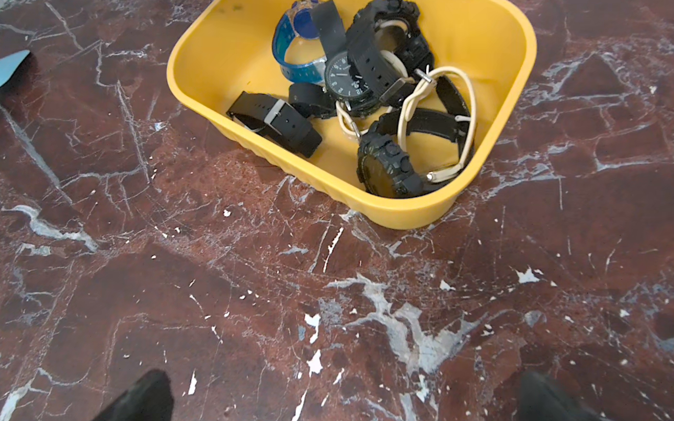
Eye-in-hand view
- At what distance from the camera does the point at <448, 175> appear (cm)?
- It's roughly 22.2 cm from the lens.
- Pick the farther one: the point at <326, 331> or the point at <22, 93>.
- I think the point at <22, 93>.
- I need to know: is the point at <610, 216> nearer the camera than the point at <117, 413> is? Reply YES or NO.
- NO
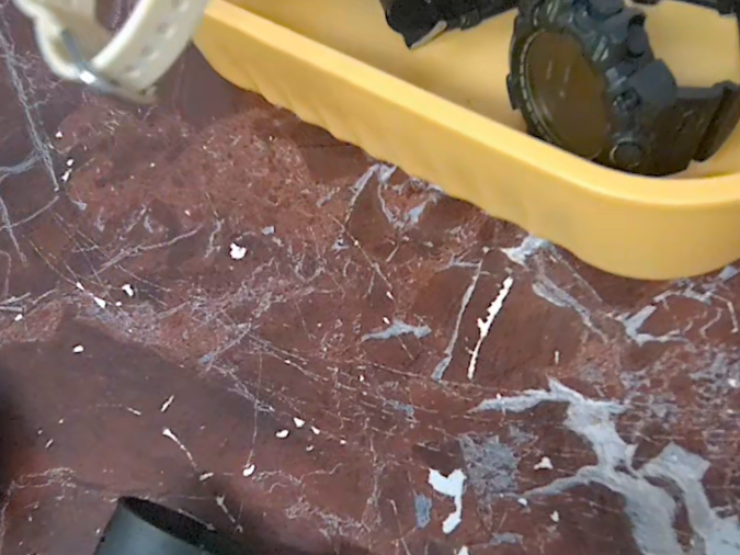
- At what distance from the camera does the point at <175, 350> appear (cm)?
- It's roughly 25.3 cm from the lens.
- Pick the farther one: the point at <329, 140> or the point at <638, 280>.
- I think the point at <329, 140>.
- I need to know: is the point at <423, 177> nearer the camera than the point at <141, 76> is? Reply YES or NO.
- NO
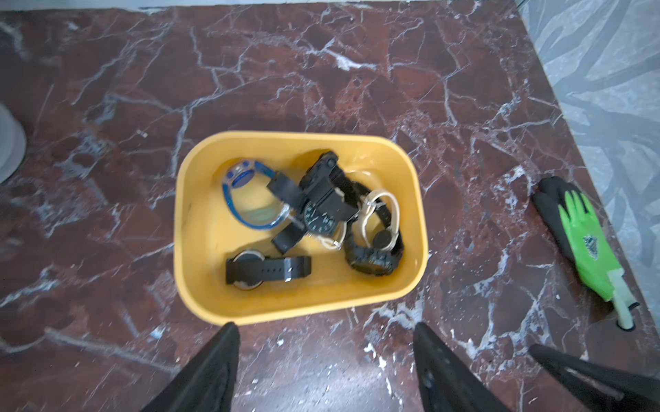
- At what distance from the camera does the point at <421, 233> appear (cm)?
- It's roughly 25.8 cm from the lens.
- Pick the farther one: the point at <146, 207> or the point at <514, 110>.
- I think the point at <514, 110>.
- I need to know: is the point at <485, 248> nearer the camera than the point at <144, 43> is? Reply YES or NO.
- NO
